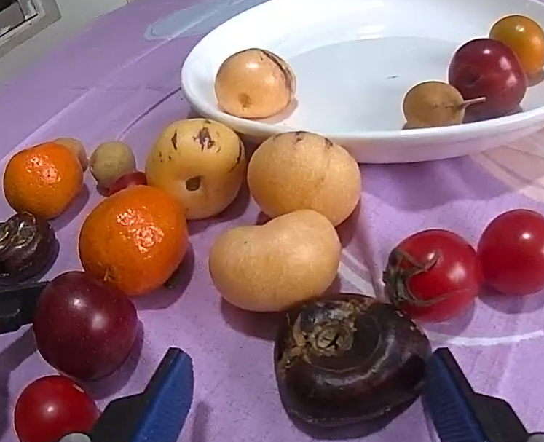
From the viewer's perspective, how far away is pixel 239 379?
14.8 cm

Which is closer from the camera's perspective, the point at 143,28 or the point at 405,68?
the point at 405,68

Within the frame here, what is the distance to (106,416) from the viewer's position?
8.4cm

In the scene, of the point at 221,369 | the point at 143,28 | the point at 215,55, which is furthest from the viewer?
the point at 143,28

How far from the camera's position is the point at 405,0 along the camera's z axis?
1.097 ft

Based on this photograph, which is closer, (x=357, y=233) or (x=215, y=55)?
(x=357, y=233)

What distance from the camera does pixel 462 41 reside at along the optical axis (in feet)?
0.951

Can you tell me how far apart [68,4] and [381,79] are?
1455 millimetres

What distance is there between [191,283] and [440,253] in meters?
0.103

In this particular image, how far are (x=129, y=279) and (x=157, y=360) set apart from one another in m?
0.033

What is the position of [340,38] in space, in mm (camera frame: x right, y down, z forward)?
(51, -143, 327)

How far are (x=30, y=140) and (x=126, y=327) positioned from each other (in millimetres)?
272

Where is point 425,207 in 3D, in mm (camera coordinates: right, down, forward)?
(66, -6, 186)

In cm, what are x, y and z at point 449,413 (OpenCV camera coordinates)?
(4.0, 4.4, 9.0)

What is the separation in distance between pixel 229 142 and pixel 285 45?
0.568ft

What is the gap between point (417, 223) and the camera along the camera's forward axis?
0.180 metres

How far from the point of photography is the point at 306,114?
0.812 ft

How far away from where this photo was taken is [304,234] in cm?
14.4

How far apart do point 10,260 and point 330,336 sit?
0.159 meters

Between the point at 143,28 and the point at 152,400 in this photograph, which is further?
the point at 143,28

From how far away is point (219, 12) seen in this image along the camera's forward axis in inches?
19.37

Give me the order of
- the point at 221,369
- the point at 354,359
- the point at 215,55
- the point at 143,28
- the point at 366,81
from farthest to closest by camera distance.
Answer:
the point at 143,28 > the point at 215,55 > the point at 366,81 > the point at 221,369 > the point at 354,359

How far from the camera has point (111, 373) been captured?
0.152 meters
